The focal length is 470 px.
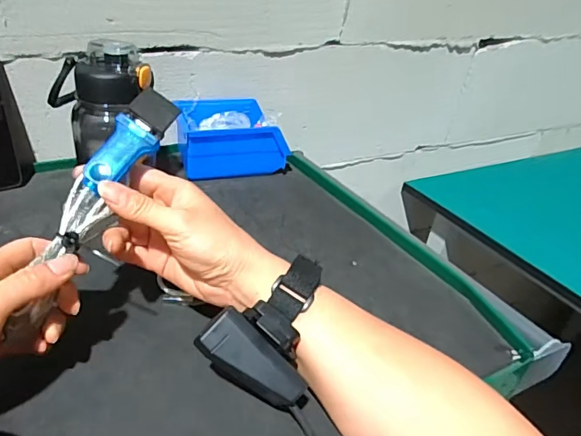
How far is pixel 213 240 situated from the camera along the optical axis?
0.313m

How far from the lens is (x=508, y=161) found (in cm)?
115.7

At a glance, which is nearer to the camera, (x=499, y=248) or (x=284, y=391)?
(x=284, y=391)

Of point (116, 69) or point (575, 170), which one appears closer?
point (116, 69)

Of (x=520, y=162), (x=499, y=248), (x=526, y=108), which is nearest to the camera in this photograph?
(x=499, y=248)

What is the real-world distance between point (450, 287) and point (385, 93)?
45.9 centimetres

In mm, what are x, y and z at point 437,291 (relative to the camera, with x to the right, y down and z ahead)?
(134, 69, 456)

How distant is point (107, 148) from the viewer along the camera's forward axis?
12.75 inches

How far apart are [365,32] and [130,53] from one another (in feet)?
1.339

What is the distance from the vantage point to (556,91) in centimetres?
110.8

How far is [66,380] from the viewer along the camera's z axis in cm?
31.6

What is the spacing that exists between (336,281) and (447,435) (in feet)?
0.647

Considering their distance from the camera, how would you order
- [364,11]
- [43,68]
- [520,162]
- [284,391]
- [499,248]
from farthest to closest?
1. [520,162]
2. [499,248]
3. [364,11]
4. [43,68]
5. [284,391]

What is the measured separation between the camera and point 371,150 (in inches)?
34.68

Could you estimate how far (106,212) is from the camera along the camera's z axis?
316mm

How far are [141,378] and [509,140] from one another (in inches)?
40.55

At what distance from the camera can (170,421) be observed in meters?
0.298

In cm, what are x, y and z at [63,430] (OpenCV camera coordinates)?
(-14.6, 13.6, 28.2)

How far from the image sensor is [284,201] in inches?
22.19

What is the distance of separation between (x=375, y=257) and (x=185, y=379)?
0.787 ft

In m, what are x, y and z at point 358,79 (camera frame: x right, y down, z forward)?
(0.106, -0.225, 0.787)

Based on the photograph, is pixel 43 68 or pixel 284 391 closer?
pixel 284 391

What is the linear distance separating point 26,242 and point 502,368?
1.216ft
